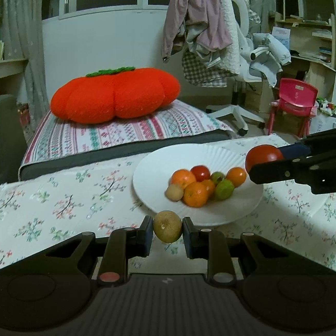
[request] Any idea how far the spot at pixel column 69, row 196 is from the brown kiwi at column 168, row 229?
a) 19.7 inches
b) 6.4 inches
c) 9.3 inches
d) 13.6 inches
[reply] c
[request] Is the separation between the brown kiwi at column 168, row 229 and the camera under 8 inches?
a) Yes
b) No
[reply] a
[request] How far away does the white ridged plate at column 162, row 165 sit from the point where this was shot?
a) 8.6 inches
b) 13.9 inches
[reply] b
[request] From the camera's point of view, is the floral cloth at column 56, row 207 more than 20 inches away?
a) No
b) Yes
[reply] a
[request] Find the distance between the office chair at column 248, row 74 and the camera.
a) 41.9 inches
b) 28.9 inches
[reply] a
[request] Please report the distance between the lens and the striped cushion at column 121, row 134.
a) 27.1 inches
b) 16.6 inches
[reply] b
[request] Who's closer to the camera, the spot at pixel column 98, row 32 or the big orange pumpkin pillow at column 116, row 95?
a) the spot at pixel column 98, row 32
b) the big orange pumpkin pillow at column 116, row 95
[reply] b
[request] How far away from the viewer does the spot at pixel column 251, row 243 sit?
a) 13.7 inches
b) 27.9 inches
c) 3.3 inches
d) 6.7 inches
[reply] c
